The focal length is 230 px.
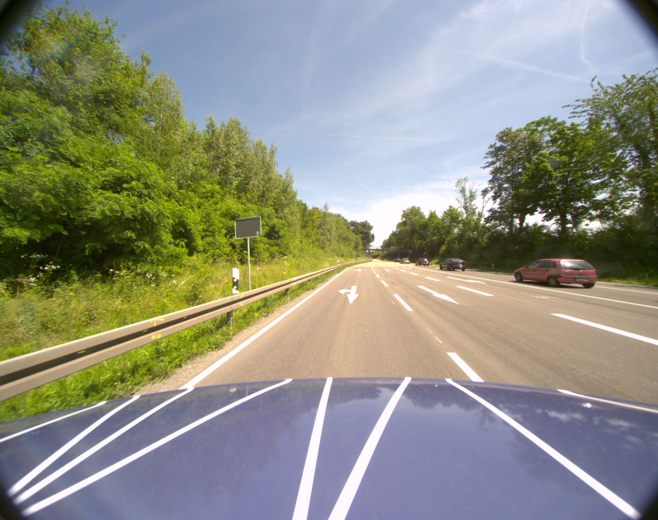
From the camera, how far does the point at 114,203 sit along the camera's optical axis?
6328 mm

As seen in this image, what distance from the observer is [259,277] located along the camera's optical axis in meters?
12.7

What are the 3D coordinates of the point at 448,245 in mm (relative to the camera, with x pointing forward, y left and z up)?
(54713, -27966, 4153)

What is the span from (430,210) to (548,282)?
6414 cm

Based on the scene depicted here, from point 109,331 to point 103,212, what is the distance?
281 cm

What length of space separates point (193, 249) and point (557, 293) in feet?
54.9

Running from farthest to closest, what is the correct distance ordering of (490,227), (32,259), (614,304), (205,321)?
(490,227), (614,304), (32,259), (205,321)

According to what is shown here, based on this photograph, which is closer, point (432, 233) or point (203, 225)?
point (203, 225)

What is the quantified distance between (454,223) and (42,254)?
68.7 metres

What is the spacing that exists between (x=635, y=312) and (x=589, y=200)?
992 inches

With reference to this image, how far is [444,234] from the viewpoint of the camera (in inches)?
2395

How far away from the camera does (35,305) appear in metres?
4.26

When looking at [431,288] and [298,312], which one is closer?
[298,312]

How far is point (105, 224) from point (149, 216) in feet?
3.59

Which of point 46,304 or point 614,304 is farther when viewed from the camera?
point 614,304

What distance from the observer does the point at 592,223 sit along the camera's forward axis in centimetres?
2221

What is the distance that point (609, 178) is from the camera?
2070 centimetres

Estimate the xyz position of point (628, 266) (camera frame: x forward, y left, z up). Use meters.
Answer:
(17.42, -22.51, -0.33)

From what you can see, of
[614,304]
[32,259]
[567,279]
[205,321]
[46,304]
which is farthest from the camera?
[567,279]

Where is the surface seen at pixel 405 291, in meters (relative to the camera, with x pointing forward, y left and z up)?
(11.19, -3.65, -1.42)

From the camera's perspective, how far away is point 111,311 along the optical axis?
533 cm

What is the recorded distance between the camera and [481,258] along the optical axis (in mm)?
38979

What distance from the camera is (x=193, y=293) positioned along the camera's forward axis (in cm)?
721
